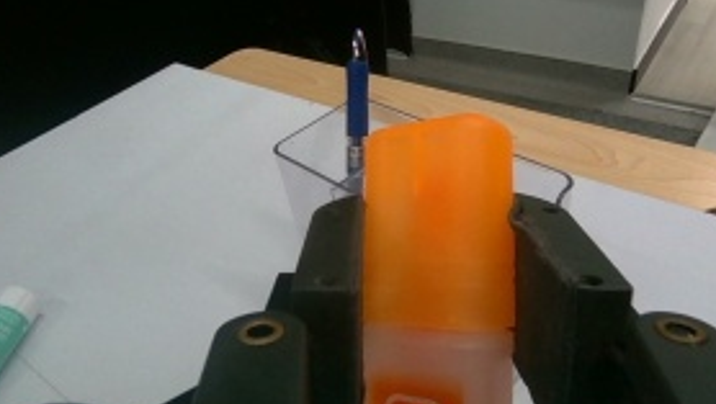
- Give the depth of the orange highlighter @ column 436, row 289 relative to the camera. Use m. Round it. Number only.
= 0.09
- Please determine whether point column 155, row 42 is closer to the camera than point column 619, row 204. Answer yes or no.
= No.
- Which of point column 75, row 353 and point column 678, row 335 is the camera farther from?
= point column 75, row 353
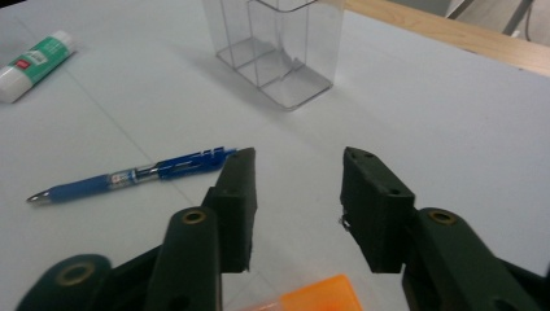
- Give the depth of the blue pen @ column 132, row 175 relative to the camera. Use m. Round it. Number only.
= 0.20
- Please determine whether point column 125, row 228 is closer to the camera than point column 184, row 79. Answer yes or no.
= Yes.
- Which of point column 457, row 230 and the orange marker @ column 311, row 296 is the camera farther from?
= orange marker @ column 311, row 296
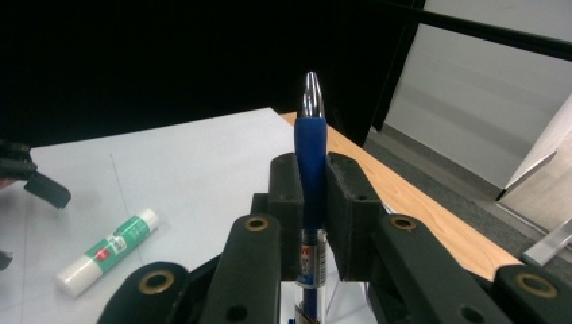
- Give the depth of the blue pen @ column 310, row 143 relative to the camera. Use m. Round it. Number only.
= 0.10
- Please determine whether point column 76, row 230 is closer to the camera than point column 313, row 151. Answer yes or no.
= No.
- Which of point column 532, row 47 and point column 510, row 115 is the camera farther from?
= point column 510, row 115
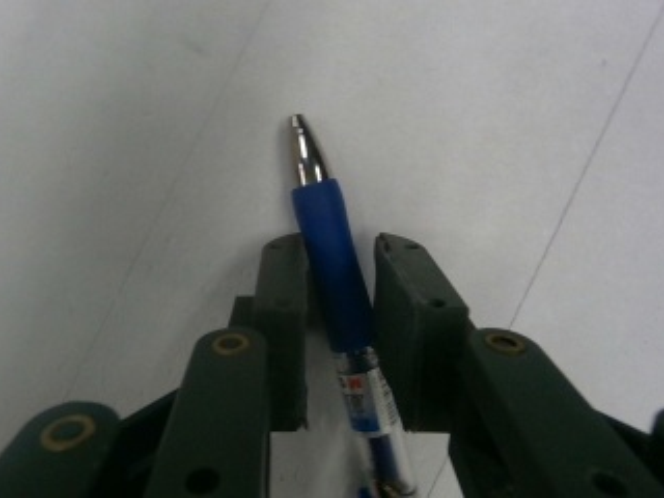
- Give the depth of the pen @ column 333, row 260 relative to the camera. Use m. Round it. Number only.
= 0.09
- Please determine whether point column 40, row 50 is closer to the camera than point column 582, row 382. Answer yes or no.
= Yes.
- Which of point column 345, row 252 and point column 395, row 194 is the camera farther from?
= point column 395, row 194
